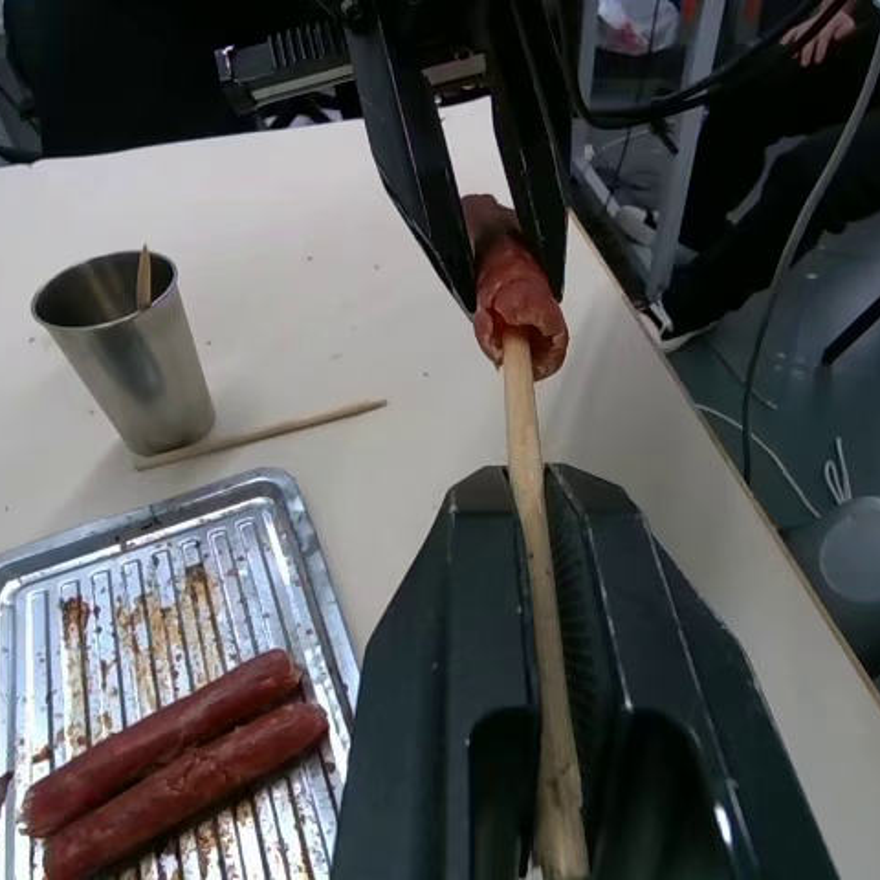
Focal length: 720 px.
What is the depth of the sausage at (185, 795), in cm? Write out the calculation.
Actual size ≈ 1.7 cm
Endpoints: (167, 765), (196, 814)
Size in the image = √((196 - 167)² + (814 - 765)²) = 57 px
Distance from the camera = focal length · actual size / size in the image = 720 · 1.7 / 57 = 21.5 cm
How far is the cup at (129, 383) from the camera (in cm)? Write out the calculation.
Actual size ≈ 9.5 cm
Endpoints: (96, 259), (148, 454)
Size in the image = √((148 - 96)² + (454 - 259)²) = 202 px
Distance from the camera = focal length · actual size / size in the image = 720 · 9.5 / 202 = 33.9 cm
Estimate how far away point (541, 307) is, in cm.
12.5
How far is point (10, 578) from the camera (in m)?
0.296
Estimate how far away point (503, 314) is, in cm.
12.4
